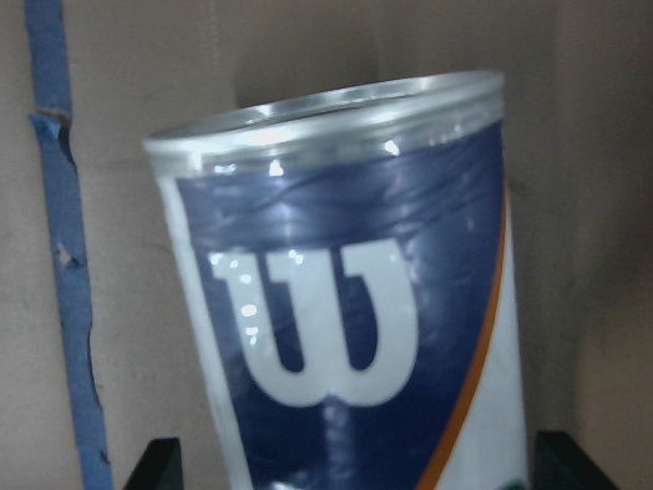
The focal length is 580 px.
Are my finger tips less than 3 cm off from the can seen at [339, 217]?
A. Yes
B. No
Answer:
B. No
